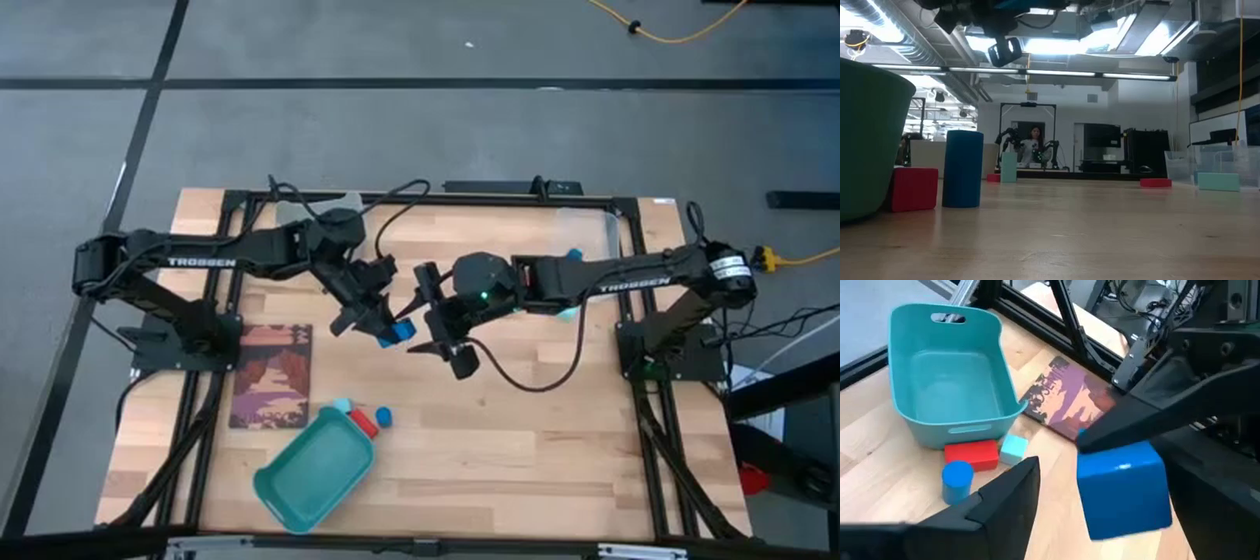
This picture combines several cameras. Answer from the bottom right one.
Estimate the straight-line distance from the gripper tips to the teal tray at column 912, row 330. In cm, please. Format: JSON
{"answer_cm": 38.9}
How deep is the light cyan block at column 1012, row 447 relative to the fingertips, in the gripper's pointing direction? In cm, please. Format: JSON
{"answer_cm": 21.8}
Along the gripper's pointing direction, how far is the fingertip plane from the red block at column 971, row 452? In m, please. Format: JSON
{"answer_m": 0.195}
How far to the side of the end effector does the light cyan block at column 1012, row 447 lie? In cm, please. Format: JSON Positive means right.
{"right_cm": -9.3}
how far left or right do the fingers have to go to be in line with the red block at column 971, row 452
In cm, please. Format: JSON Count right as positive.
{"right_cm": -13.7}
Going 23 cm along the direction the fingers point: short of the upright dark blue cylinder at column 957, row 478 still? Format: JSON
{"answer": false}
